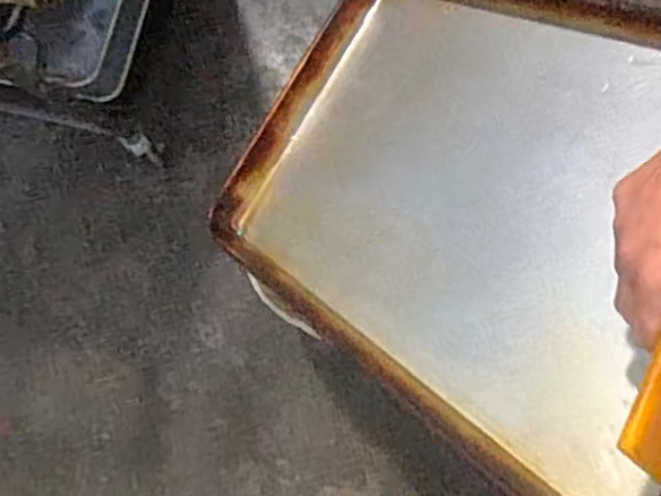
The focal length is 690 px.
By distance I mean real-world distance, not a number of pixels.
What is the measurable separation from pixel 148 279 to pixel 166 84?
1.320 ft

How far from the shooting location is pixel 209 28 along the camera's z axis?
1.499 metres

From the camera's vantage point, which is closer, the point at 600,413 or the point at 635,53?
the point at 600,413

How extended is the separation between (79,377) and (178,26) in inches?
28.97

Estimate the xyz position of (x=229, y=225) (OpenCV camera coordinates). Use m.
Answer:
(-0.121, -0.032, 0.880)

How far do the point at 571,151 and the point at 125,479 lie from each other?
1.129 meters

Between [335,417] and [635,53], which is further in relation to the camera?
[335,417]

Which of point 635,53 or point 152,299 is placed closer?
point 635,53

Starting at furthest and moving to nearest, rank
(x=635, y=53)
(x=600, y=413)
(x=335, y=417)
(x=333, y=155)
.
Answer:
(x=335, y=417) → (x=333, y=155) → (x=635, y=53) → (x=600, y=413)

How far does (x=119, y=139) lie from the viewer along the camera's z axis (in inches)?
56.34

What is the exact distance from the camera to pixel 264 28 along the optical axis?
1507 mm

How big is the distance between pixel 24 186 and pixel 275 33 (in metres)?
0.600

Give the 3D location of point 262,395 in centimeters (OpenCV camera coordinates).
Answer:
(-13.0, 28.8, 148.7)

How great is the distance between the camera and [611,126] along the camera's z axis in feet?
2.018

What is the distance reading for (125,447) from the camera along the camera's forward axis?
145.8 cm

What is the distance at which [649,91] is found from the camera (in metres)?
0.589

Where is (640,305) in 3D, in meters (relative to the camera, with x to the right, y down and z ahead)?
(0.181, 0.033, 0.396)

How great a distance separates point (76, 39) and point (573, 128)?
83.8 cm

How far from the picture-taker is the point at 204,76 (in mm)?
1476

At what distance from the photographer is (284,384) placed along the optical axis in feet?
4.860

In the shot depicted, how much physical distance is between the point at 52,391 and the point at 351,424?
0.571m

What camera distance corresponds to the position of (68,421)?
1.441 metres

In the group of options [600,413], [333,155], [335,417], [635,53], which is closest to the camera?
[600,413]
